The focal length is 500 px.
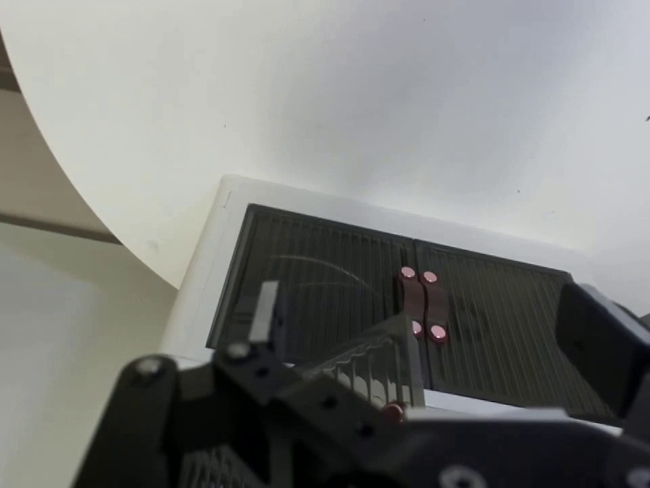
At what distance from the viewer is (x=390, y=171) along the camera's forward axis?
592mm

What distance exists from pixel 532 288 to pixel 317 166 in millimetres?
286

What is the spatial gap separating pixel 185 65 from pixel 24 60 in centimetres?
17.3

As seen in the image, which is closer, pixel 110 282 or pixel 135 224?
pixel 135 224

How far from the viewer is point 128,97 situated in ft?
1.81

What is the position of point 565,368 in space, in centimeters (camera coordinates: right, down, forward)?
(23.5, 12.1, 48.6)

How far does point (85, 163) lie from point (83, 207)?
57.0cm

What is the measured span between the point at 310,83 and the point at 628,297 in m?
0.53

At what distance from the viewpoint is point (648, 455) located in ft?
0.25

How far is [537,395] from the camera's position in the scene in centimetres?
45.4

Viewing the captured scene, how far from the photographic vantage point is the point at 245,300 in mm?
469

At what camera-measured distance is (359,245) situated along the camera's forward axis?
573mm

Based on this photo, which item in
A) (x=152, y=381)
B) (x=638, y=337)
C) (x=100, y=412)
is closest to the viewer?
(x=152, y=381)

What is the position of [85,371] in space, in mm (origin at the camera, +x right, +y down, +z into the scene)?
(-385, 206, 800)

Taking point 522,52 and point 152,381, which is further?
point 522,52

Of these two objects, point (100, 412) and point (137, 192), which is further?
point (100, 412)

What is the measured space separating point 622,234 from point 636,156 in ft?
0.38

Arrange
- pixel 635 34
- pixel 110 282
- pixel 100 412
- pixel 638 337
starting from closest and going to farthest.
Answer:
1. pixel 638 337
2. pixel 635 34
3. pixel 100 412
4. pixel 110 282

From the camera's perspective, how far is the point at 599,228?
621 millimetres

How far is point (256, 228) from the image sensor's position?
22.07 inches

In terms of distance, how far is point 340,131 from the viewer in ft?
1.85

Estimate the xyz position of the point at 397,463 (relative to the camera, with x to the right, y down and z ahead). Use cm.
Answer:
(1.1, 3.3, 7.5)

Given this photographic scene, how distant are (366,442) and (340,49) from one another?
0.48m
